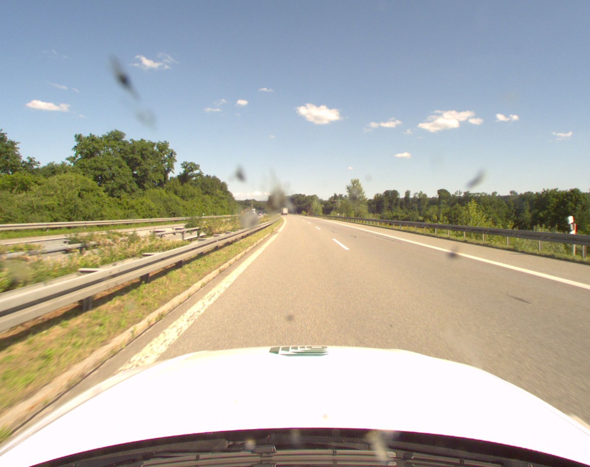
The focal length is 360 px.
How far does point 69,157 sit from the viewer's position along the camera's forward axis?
7270 centimetres

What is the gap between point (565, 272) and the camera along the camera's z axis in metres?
8.42

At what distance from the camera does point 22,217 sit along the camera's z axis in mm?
24039

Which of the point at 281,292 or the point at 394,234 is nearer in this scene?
the point at 281,292

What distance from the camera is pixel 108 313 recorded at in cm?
475

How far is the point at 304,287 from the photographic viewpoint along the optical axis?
726 centimetres

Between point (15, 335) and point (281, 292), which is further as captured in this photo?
point (281, 292)

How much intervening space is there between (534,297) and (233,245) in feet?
35.0

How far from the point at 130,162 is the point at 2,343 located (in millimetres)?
80822

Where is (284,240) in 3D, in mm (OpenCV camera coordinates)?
(-621, 344, 19386)

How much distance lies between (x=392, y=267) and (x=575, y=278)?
3874 mm

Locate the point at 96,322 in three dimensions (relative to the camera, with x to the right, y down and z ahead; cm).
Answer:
(-249, 109, 451)

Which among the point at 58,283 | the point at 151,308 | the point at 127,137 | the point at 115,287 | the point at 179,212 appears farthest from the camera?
the point at 127,137

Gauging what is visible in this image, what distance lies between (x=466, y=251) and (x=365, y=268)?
5.75 m

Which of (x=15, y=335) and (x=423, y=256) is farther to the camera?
(x=423, y=256)

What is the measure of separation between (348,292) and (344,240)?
1229 cm

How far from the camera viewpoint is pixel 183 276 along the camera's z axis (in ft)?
25.3

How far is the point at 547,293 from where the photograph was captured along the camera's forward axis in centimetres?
649

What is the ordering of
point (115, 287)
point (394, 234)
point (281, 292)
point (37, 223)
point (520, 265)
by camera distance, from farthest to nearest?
point (37, 223), point (394, 234), point (520, 265), point (281, 292), point (115, 287)

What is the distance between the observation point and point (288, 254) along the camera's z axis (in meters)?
12.7

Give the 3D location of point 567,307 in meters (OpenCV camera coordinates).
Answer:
(4.15, 1.09, 5.54)

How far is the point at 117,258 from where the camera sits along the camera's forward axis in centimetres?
621

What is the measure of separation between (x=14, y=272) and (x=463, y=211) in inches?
1092
